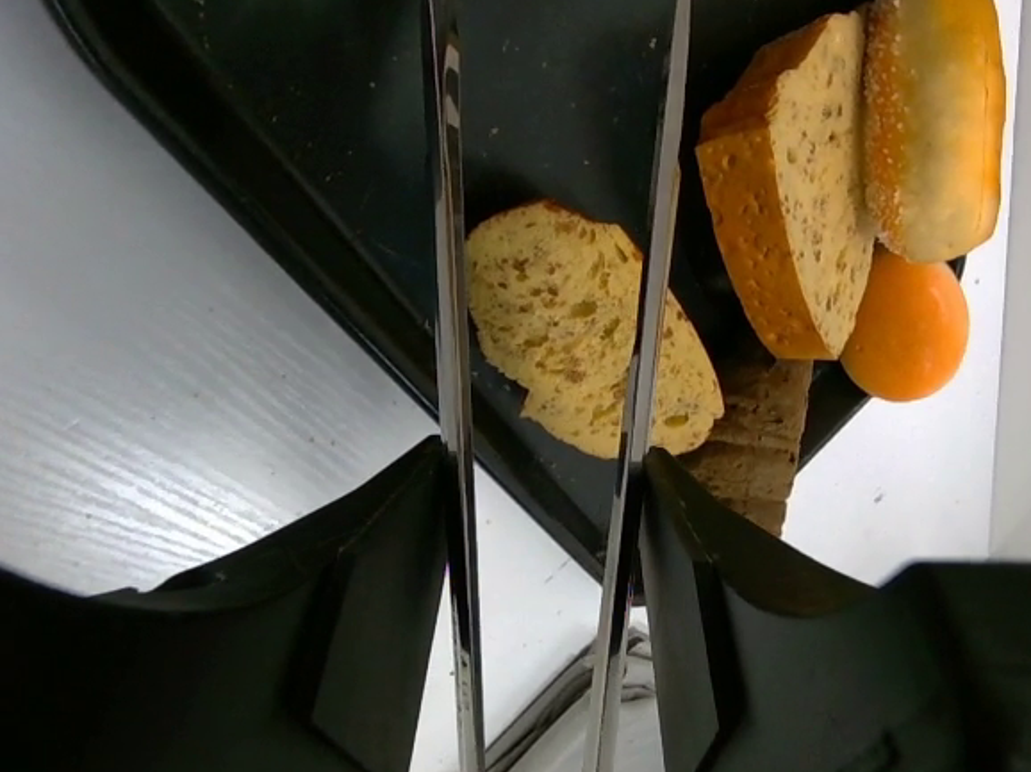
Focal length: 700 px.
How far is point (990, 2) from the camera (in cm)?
20.2
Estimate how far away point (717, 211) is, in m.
0.210
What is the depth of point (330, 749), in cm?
7.7
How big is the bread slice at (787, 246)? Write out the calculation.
True size ~ 10.5 cm
Edges: (777, 42), (793, 357)
Size in pixels = sqrt((793 - 777)**2 + (357 - 42)**2) = 315 px
